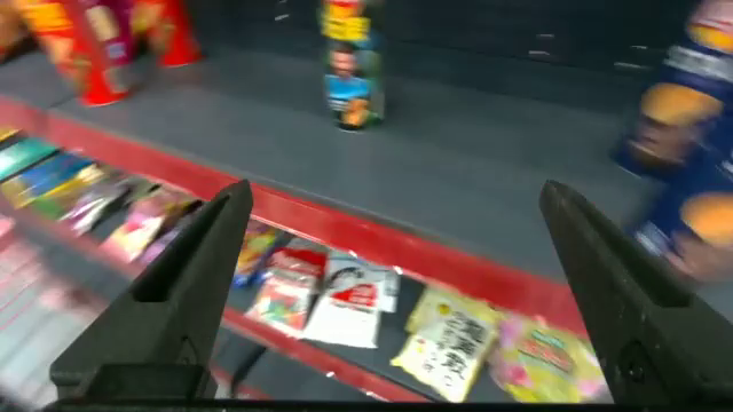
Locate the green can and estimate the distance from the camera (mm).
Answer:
[348,69], 405 mm

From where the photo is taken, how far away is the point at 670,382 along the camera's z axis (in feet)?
0.224

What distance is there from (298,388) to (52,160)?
977mm

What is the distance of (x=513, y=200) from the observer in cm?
37.5

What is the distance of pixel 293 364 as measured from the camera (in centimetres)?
107.3

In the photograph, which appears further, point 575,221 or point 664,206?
point 664,206

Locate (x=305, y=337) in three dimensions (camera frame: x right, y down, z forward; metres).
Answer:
(-0.115, 0.246, 0.714)

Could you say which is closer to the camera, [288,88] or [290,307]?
[288,88]

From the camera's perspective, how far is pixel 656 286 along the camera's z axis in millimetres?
82

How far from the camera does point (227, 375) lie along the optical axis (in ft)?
3.506

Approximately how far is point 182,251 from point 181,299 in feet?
0.052

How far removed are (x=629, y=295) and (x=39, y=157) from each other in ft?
4.849

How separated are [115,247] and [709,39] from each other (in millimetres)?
1079

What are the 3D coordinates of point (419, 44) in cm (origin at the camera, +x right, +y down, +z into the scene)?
(7.8, -23.7, 55.0)

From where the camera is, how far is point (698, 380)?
6.3 cm

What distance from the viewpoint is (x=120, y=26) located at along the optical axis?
0.630 meters

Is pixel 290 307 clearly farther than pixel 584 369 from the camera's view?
Yes

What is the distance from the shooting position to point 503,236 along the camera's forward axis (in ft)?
1.117
